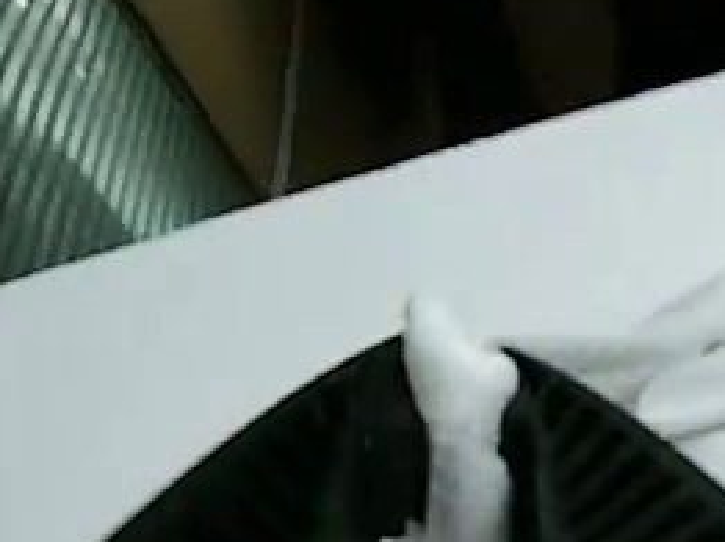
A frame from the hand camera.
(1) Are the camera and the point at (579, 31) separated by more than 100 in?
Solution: Nope
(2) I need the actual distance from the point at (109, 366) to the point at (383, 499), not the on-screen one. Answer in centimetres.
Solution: 51.0
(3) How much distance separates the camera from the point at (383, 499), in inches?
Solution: 4.8
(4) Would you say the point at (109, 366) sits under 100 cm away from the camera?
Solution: Yep
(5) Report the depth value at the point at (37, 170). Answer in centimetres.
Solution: 106.6
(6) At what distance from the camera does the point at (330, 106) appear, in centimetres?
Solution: 182.5
